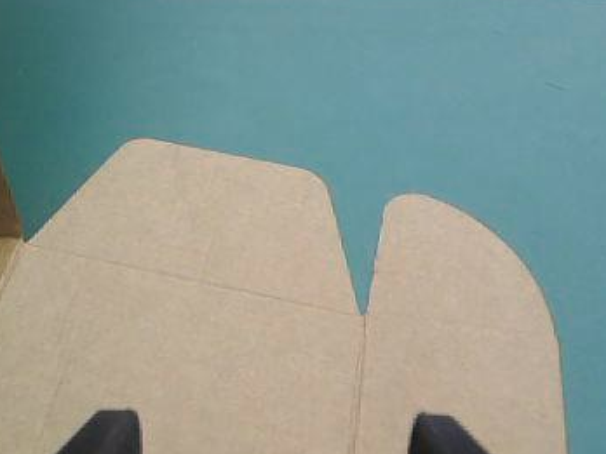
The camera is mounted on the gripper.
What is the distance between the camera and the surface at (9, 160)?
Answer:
51.5 cm
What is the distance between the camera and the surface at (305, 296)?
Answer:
46.5 cm
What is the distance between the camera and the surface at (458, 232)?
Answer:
50.2 cm
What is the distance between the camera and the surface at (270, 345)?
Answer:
44.4 cm
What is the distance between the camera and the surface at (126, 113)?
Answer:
54.9 cm
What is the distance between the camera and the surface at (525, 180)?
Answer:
53.2 cm
